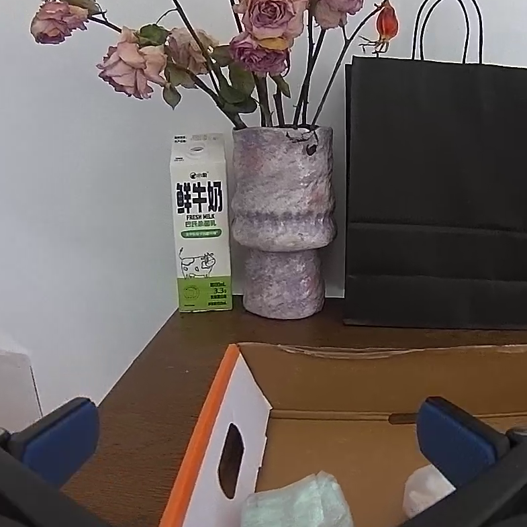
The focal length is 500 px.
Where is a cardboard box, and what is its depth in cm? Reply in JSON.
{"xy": [283, 415], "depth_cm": 42.7}
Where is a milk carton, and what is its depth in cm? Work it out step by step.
Position in the image: (197, 157)
Endpoints: (196, 134), (206, 310)
Size in the image = √((206 - 196)² + (310 - 134)²) = 176 px
Real size ≈ 23.5 cm
Depth = focal length · real size / size in the image = 500 · 23.5 / 176 = 66.8 cm
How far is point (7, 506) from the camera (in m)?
0.069
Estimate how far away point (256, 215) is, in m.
0.605
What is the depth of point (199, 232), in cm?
64.7
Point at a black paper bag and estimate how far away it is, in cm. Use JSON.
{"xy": [451, 145], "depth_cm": 55.4}
